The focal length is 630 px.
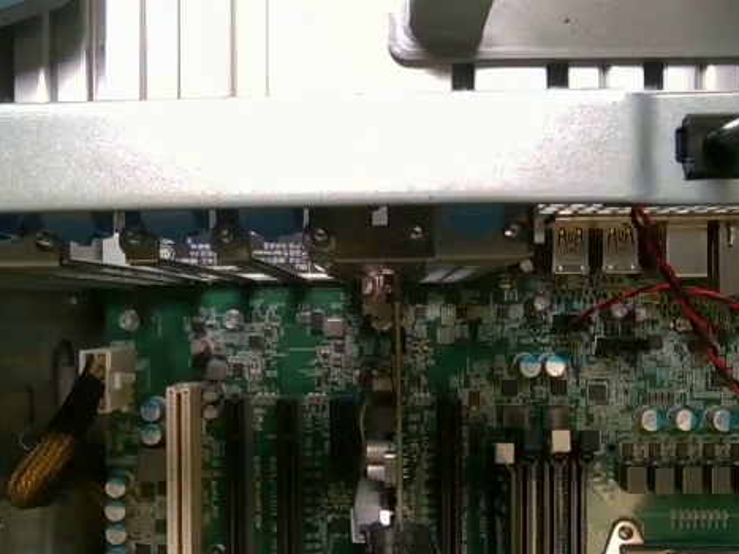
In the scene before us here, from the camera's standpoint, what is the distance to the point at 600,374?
241 mm

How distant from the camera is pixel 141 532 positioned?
24.0 centimetres

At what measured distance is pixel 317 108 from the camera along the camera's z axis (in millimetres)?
94

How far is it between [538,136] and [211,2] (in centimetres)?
22.0

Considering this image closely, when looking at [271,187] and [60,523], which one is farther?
[60,523]

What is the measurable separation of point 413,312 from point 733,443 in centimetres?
13.2

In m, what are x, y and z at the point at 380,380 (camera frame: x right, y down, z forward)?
(0.004, 0.040, 0.236)

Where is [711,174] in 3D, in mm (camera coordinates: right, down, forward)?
(50, -15, 94)

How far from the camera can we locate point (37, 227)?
0.444ft

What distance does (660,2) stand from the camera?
264mm

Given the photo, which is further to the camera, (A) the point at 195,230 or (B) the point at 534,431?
(B) the point at 534,431

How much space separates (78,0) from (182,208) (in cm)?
22.8

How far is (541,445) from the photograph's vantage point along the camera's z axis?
22.9 centimetres

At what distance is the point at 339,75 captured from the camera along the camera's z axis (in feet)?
0.875

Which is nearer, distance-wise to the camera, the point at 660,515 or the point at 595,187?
the point at 595,187

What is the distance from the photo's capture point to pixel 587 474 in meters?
0.238
